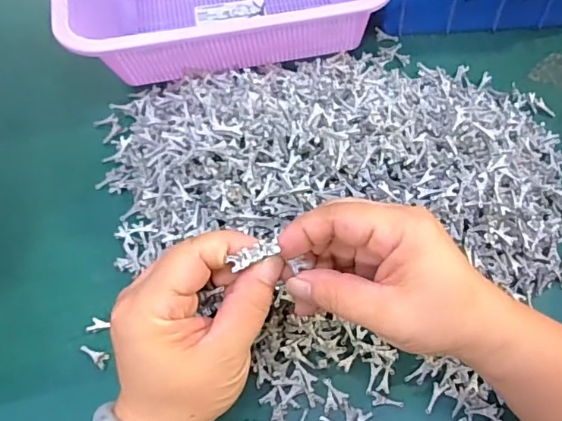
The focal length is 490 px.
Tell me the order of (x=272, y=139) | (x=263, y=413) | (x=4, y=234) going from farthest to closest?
(x=4, y=234) > (x=272, y=139) > (x=263, y=413)

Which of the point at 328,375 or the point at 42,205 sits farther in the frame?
the point at 42,205

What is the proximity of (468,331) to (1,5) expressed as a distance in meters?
0.548

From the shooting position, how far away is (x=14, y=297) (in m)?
0.377

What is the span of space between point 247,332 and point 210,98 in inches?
8.85

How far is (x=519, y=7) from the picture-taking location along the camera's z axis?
43.4 cm

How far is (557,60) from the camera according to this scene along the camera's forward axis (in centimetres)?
43.3

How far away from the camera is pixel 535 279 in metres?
0.327

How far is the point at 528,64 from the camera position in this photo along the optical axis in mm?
439

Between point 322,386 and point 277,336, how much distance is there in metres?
0.045

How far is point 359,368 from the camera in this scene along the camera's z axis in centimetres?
32.1

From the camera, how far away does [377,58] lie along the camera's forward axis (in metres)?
0.450

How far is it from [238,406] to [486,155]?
0.244 m

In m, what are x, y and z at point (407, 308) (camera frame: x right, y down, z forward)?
(0.060, 0.046, 0.222)

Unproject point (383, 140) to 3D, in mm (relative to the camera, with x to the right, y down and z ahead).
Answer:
(75, -50, 343)

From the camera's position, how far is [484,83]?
1.389ft

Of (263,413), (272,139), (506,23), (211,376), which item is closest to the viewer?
(211,376)

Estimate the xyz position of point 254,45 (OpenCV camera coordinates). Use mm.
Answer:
(-20, -145, 447)

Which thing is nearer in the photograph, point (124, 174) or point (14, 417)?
point (14, 417)

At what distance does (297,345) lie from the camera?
1.079 ft

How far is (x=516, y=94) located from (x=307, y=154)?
21.2 centimetres

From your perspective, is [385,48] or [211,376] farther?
[385,48]

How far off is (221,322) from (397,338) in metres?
0.084
